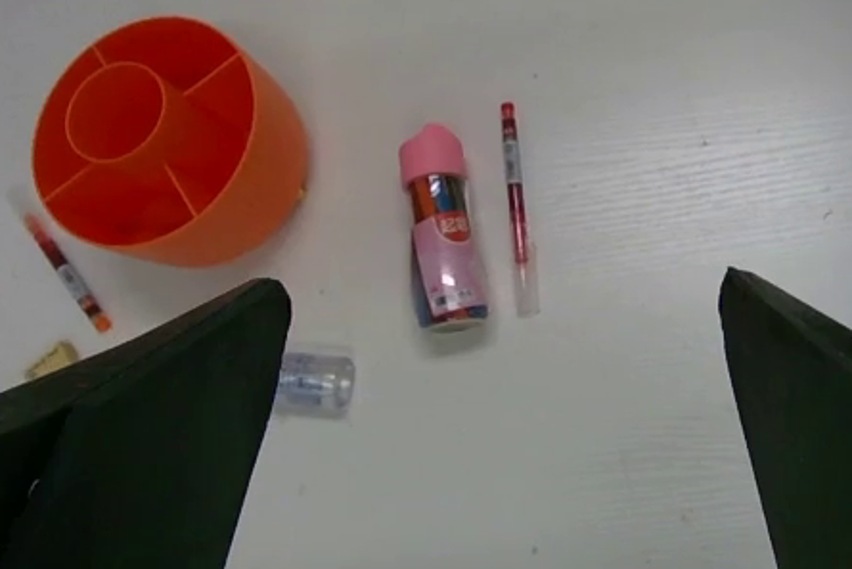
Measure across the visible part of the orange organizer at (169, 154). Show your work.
Physical size: about 16.1 cm
Edges: (70, 65), (264, 238)
Size in pixels = sqrt((264 - 70)^2 + (238 - 65)^2) = 260 px
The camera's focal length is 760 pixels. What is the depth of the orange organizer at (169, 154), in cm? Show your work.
Depth = focal length * physical size / size in pixels = 760 * 16.1 / 260 = 47.1 cm
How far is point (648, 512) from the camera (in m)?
0.43
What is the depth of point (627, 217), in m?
0.48
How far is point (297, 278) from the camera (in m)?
0.51
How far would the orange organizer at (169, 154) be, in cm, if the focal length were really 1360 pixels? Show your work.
Depth = focal length * physical size / size in pixels = 1360 * 16.1 / 260 = 84.2 cm
